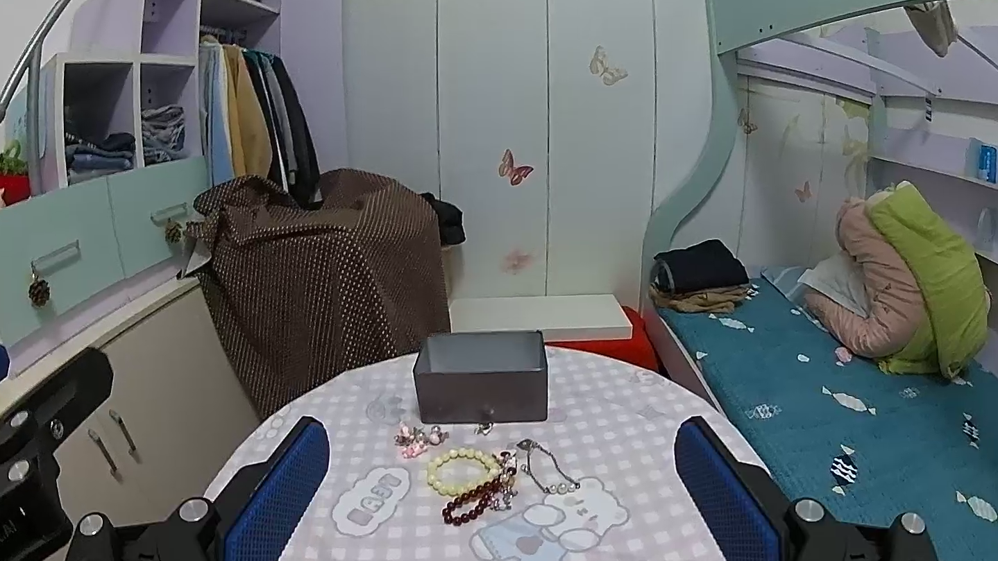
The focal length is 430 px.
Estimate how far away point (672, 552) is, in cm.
28.0
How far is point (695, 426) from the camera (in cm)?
9.7
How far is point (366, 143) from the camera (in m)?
1.468
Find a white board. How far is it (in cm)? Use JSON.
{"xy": [493, 41], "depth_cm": 132.4}
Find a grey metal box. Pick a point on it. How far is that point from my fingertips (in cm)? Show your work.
Where the fingertips would meet: at (505, 419), depth ~ 12.9 cm
Grey metal box: at (481, 376), depth ~ 44.0 cm
Forward = object depth - fingertip depth = 44.0 - 12.9 = 31.1 cm
Right of the fingertips ~ -2.2 cm
Down from the fingertips ~ 4.2 cm
Straight-line distance = sqrt(forward**2 + right**2 + down**2) = sqrt(31.1**2 + (-2.2)**2 + 4.2**2) = 31.5 cm
